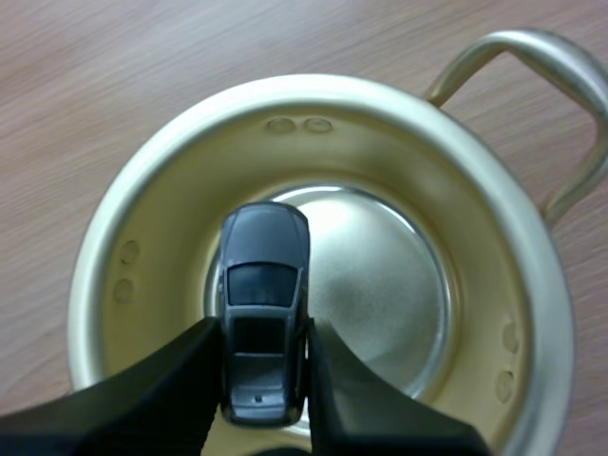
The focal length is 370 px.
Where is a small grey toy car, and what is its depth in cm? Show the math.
Pixel: (263, 275)
Endpoints: (264, 202), (264, 426)
Apparent size = 426 - 202 = 224 px
Physical size ≈ 6.3 cm
Depth = focal length · physical size / apparent size = 370 · 6.3 / 224 = 10.4 cm
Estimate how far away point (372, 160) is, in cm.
15.4
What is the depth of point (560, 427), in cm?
9.8
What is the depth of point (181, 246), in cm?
17.4
